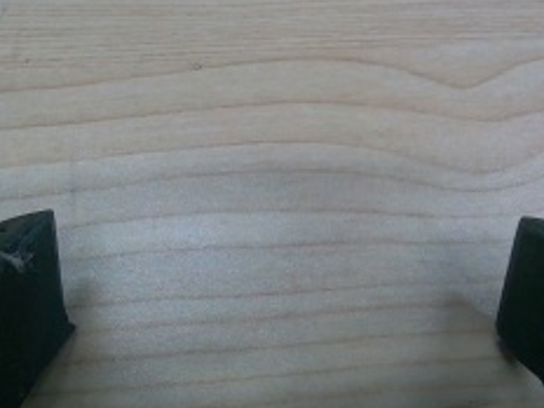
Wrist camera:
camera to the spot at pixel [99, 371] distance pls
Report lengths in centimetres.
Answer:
9.3 cm.
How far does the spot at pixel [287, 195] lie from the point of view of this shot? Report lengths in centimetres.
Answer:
11.4 cm.
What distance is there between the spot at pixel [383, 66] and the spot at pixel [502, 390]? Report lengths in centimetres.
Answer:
8.0 cm.
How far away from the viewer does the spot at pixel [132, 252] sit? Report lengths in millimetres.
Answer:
105 mm.
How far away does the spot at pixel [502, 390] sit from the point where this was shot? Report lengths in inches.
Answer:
3.8 in.
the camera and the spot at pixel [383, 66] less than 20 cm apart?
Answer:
Yes.
